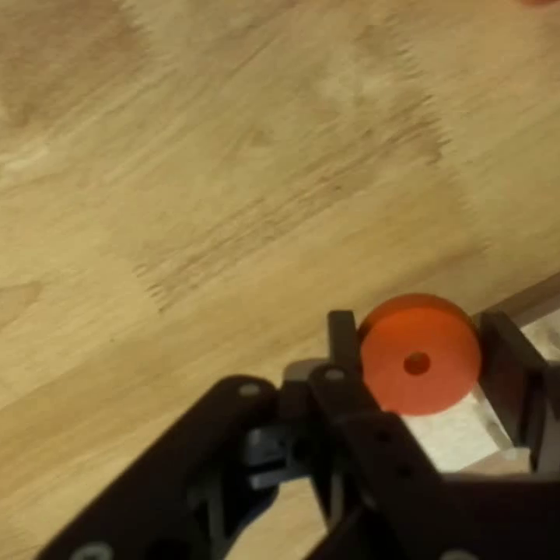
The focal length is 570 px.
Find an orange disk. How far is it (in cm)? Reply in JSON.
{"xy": [420, 347], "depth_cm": 15.7}
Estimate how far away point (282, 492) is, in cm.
27.1
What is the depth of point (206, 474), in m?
0.10
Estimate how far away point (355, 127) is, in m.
0.22
